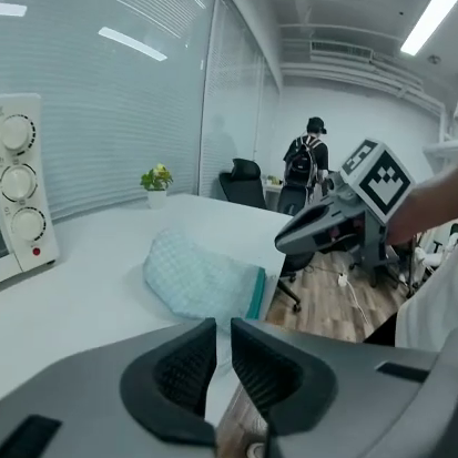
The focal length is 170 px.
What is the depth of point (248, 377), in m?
0.08
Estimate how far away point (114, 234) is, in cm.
36.5
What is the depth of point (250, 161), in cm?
132.4
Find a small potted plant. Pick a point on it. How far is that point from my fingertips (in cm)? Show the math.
Where the fingertips would meet: at (234, 316), depth ≈ 11.0 cm
Small potted plant: at (158, 180), depth ≈ 54.2 cm
Forward = object depth − fingertip depth = 54.2 − 11.0 = 43.2 cm
Right of the fingertips ≈ -23.5 cm
Down from the fingertips ≈ -26.1 cm
Total distance = √(forward² + right² + down²) = √(43.2² + (-23.5)² + (-26.1)²) = 55.7 cm
